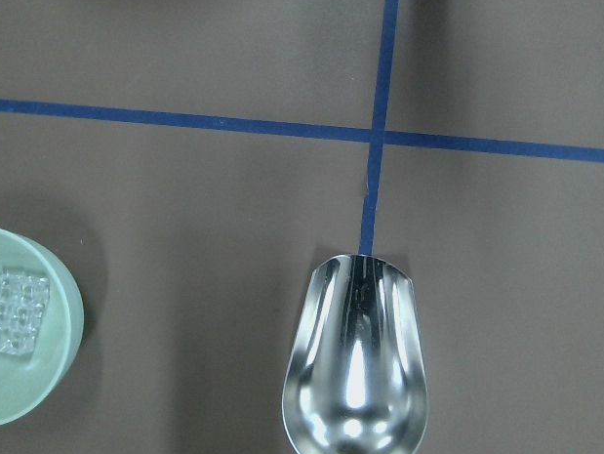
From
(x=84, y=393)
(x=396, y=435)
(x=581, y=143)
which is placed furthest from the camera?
(x=84, y=393)

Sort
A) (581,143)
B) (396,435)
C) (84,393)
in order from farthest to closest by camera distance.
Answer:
1. (84,393)
2. (581,143)
3. (396,435)

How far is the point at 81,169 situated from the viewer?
0.35 meters

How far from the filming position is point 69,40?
35.4 centimetres

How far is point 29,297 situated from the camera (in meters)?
0.35

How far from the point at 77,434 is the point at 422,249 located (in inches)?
12.02

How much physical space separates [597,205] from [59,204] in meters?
0.41

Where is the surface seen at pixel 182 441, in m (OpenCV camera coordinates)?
(-0.092, 0.166, 0.348)

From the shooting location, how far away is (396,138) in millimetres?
339

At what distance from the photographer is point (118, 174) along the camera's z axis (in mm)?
352

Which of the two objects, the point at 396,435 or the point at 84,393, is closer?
the point at 396,435

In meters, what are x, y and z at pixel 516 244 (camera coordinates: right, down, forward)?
(0.159, 0.013, 0.334)

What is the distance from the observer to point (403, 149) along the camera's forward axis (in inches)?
13.34

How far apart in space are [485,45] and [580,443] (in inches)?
11.90

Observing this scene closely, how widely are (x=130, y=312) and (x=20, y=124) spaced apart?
0.17 meters

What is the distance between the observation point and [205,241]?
1.142 ft

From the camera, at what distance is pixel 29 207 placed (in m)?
0.36

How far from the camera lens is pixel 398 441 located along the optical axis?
30.7 cm

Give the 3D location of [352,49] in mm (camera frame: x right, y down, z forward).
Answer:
(38, -134, 341)

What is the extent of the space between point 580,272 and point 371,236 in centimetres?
15.4

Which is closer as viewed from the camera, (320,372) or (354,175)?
(320,372)

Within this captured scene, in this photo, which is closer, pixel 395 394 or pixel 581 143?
pixel 395 394

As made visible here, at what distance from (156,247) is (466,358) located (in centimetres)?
25.0
